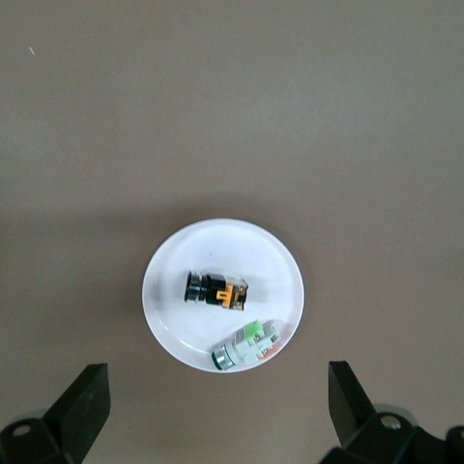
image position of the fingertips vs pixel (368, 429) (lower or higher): higher
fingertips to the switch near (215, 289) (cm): 23.8
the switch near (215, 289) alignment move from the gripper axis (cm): 1.7 to the left and 2.8 down
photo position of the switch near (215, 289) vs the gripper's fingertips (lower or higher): higher
